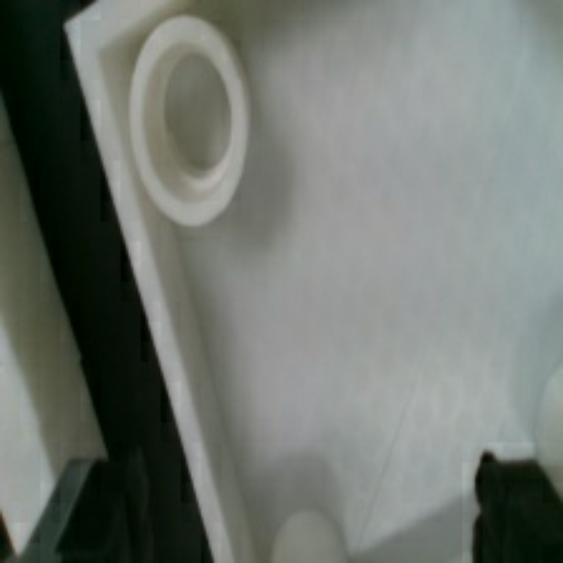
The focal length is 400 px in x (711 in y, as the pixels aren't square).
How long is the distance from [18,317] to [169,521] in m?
0.072

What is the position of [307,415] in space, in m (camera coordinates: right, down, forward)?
(0.009, 0.031, 0.158)

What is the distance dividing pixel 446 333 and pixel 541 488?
0.082 m

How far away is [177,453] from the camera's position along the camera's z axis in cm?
15.9

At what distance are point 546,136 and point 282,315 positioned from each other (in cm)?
10.1

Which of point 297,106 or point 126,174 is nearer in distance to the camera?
point 126,174

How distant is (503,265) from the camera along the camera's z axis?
14.9 centimetres

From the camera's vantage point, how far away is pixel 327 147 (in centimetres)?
14.0

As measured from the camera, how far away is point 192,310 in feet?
0.476

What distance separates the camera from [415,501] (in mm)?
166

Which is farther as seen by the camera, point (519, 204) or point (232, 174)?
point (519, 204)

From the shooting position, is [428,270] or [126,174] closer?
[126,174]

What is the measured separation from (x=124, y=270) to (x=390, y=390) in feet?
0.344

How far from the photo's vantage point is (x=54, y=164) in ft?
0.458

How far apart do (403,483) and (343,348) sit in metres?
0.043

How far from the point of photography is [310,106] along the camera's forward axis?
5.40 inches

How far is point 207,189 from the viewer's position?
0.402 ft

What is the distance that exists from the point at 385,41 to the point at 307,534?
0.371 ft

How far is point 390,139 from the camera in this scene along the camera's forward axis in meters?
0.140

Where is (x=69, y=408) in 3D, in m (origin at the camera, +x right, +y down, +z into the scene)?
(-0.078, 0.027, 0.144)

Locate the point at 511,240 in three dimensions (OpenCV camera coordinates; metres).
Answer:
(0.084, -0.008, 0.148)
